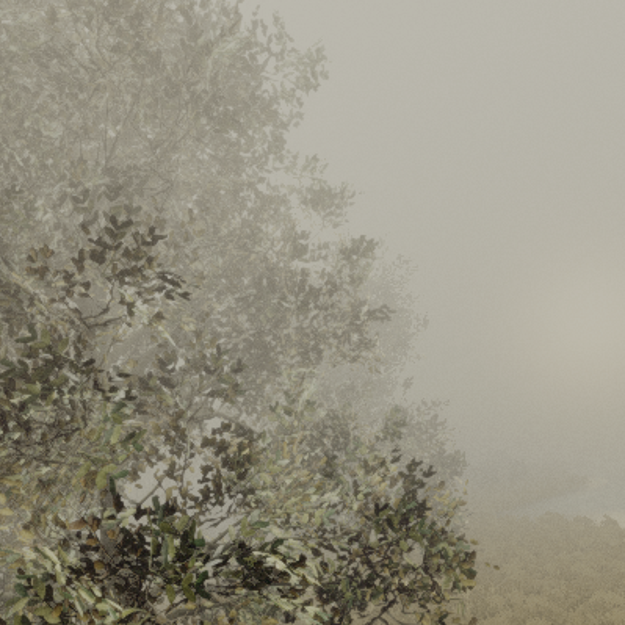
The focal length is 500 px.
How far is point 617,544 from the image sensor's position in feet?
59.2

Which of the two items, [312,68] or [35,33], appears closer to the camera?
[35,33]

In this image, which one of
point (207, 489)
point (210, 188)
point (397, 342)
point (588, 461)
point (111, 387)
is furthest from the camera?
point (588, 461)

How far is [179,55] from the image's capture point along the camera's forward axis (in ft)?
30.3

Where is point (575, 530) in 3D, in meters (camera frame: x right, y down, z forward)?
(11.09, 9.21, 21.11)

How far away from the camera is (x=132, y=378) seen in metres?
6.92

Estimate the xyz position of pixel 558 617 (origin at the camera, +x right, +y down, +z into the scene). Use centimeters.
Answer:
(608, 758, 1234)

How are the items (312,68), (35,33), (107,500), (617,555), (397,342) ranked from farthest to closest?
(397,342)
(617,555)
(312,68)
(107,500)
(35,33)

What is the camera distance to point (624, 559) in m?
16.0

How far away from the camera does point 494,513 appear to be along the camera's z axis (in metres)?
33.1

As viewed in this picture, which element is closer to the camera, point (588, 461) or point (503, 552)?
point (503, 552)

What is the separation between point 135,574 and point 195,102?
6.82 metres

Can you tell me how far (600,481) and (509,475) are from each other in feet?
34.9

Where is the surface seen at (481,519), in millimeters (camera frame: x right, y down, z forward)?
(9659, 11864, 28600)

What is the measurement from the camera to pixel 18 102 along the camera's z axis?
23.0 feet

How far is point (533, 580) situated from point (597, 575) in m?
1.84

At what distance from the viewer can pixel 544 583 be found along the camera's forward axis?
15294 mm

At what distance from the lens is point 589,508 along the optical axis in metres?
28.4

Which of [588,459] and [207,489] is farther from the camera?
[588,459]

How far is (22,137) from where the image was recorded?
730 cm
